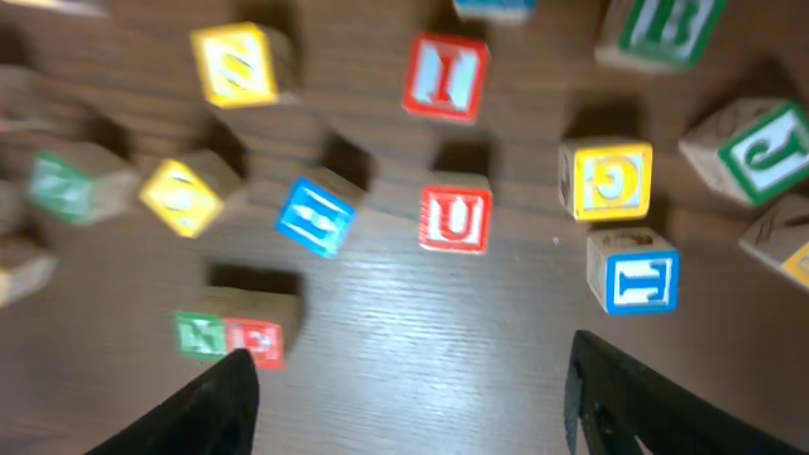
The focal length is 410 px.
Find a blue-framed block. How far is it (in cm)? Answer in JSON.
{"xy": [316, 219], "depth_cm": 19.2}
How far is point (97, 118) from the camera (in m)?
0.223
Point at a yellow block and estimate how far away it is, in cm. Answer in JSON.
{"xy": [613, 168], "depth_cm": 16.7}
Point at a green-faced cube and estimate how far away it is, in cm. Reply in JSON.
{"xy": [655, 30], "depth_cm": 14.9}
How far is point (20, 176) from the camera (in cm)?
24.2
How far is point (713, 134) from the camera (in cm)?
16.9
